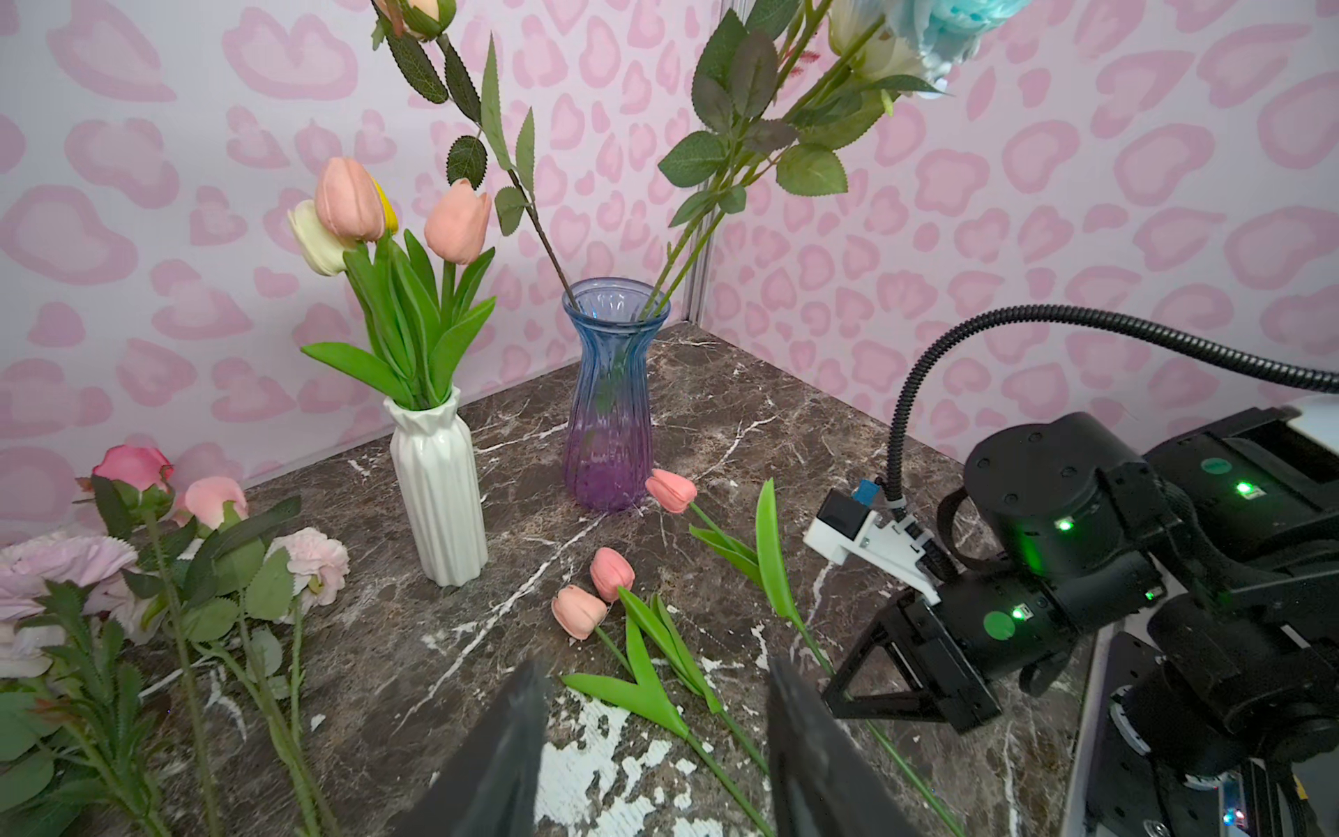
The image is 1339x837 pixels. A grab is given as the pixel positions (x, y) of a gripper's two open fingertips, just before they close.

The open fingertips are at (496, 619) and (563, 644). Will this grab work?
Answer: No

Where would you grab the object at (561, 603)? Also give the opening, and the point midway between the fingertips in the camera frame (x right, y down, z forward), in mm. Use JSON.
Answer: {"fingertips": [[537, 609], [616, 642]], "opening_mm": 77, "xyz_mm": [-69, 171, 412]}

